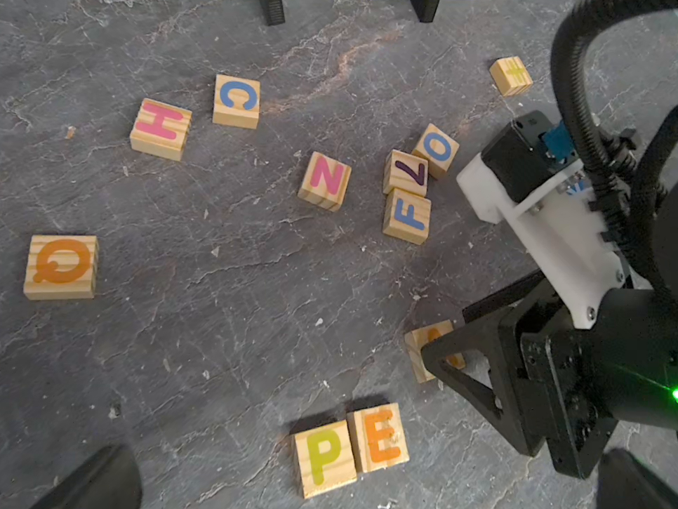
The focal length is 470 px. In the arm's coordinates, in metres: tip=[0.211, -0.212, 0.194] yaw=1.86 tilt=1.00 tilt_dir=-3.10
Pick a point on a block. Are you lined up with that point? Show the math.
Block: pixel (417, 345)
Where the gripper would land if lowered straight down: (238, 474)
Offset right in the picture ≈ 0.108 m
Offset up in the picture ≈ 0.069 m
Picture right, in the arm's axes = (cos(yaw), sin(yaw)) = (cos(1.86), sin(1.86)) = (-0.285, 0.958)
Picture up, in the arm's axes = (-sin(yaw), cos(yaw)) = (-0.958, -0.285)
Move = offset right * picture right + offset up * picture up = 0.108 * (-0.285, 0.958) + 0.069 * (-0.958, -0.285) = (-0.097, 0.084) m
Target = tip + move = (0.211, -0.212) + (-0.097, 0.084) = (0.114, -0.128) m
Length of the move = sqrt((-0.097)^2 + 0.084^2) = 0.128 m
Lined up (within 0.02 m)? 0.128 >= 0.02, so no
